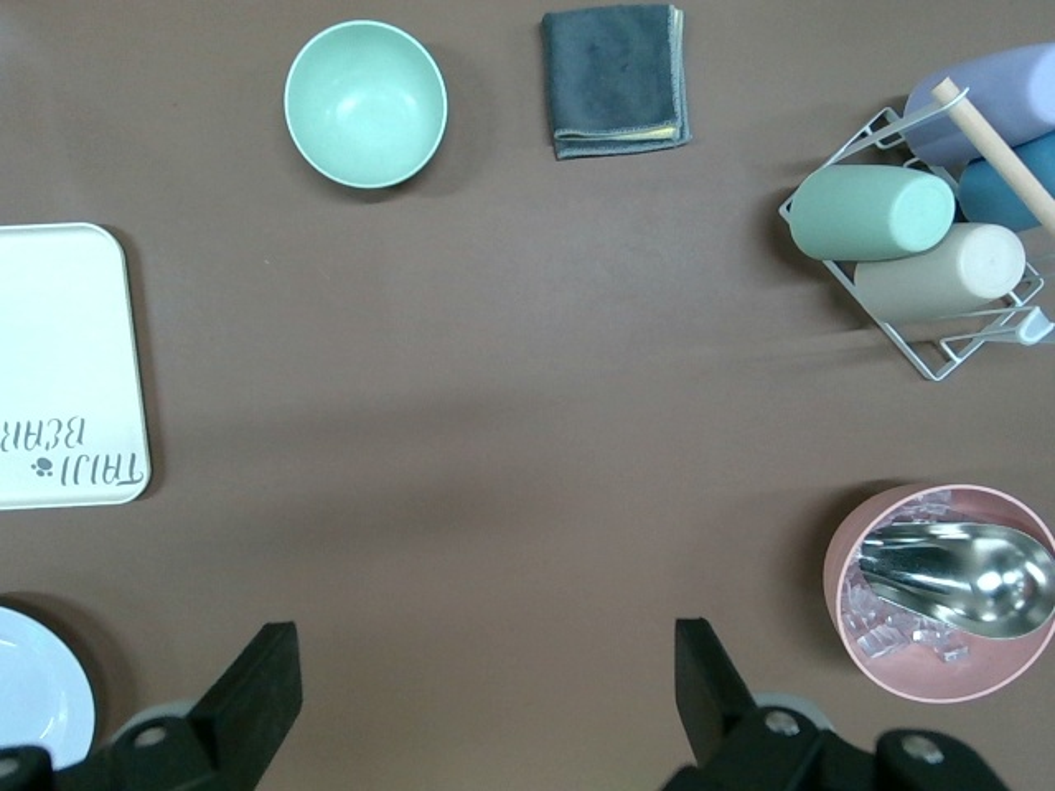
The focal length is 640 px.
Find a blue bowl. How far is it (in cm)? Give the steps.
Location: (365, 86)
Opposite edges: (286, 104), (445, 104)
Apparent size = 445 - 286 = 159 px
Real size ~ 13.5 cm
Depth = focal length * real size / apparent size = 640 * 13.5 / 159 = 54.3 cm
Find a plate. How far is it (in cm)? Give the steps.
Location: (71, 399)
Opposite edges: (75, 224), (75, 505)
Apparent size = 505 - 224 = 281 px
Real size ~ 26.8 cm
Depth = focal length * real size / apparent size = 640 * 26.8 / 281 = 61.0 cm
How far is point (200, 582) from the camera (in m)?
0.634
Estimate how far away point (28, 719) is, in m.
0.635
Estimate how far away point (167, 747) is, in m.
0.100
